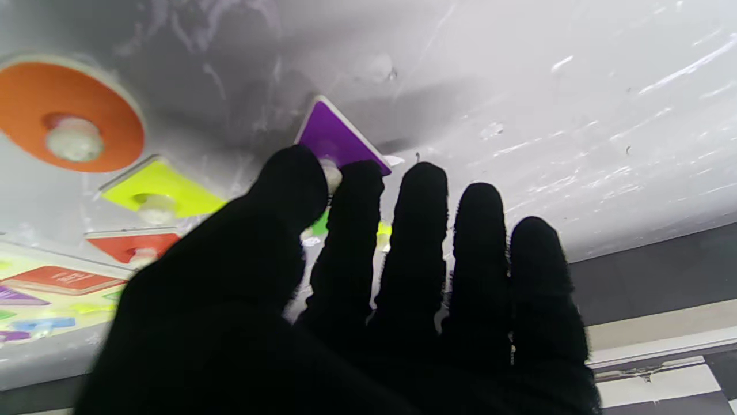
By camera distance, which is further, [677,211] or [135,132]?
[677,211]

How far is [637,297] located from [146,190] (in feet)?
1.938

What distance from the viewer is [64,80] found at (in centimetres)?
8.5

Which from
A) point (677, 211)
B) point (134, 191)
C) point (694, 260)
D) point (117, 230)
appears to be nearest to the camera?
point (134, 191)

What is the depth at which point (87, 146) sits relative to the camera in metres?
0.094

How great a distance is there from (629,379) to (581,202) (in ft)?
1.118

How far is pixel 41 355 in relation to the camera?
0.432 metres

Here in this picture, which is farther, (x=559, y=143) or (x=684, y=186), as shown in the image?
(x=684, y=186)

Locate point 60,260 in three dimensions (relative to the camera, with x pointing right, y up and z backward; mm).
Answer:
(-179, -33, -178)

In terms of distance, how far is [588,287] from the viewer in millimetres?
467

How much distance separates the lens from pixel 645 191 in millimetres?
257

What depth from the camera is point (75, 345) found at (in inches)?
16.06

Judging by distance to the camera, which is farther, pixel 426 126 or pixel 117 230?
pixel 117 230

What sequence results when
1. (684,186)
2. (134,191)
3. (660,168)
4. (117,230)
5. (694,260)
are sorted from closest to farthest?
(134,191), (117,230), (660,168), (684,186), (694,260)

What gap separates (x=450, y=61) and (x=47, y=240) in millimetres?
210

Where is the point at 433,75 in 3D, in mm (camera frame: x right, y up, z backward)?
(22, 45, -111)

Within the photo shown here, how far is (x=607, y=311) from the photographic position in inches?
17.74

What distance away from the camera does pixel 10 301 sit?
0.215 meters

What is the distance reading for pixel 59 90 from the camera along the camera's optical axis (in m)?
0.087

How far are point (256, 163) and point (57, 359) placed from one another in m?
0.606

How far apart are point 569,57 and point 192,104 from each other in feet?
0.440

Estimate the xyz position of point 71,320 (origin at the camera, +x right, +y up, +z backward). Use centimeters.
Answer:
(-26.9, -10.5, -27.7)
